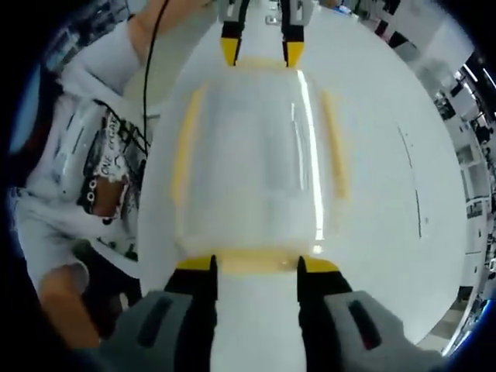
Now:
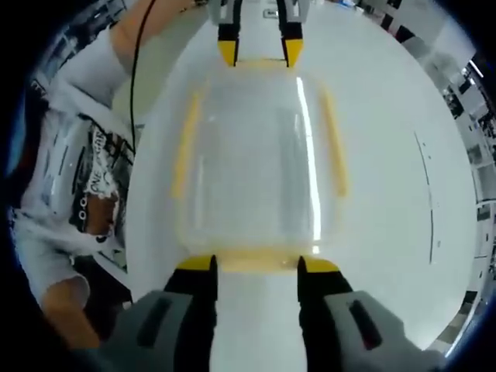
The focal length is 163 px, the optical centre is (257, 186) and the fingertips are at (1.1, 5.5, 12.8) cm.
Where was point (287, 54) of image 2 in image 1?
[287, 56]
